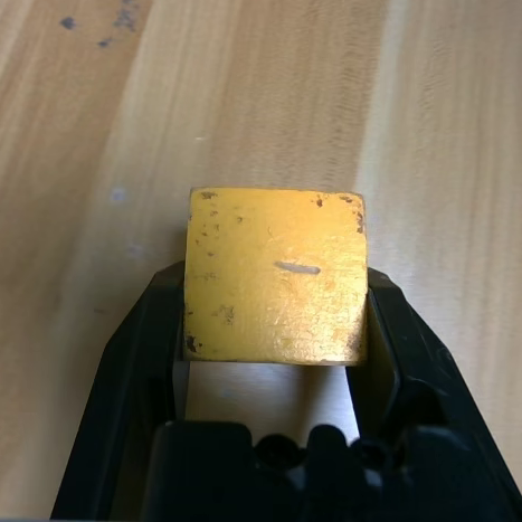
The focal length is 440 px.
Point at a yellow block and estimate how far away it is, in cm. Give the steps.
Location: (275, 264)
Edge pixels: (186, 272), (366, 279)
Size in the image = sqrt((366 - 186)**2 + (279 - 272)**2) = 180 px
Physical size ~ 3.9 cm
Depth = focal length * physical size / size in the image = 440 * 3.9 / 180 = 9.5 cm
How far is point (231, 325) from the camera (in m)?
0.093
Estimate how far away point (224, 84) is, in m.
0.138
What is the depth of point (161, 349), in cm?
7.9
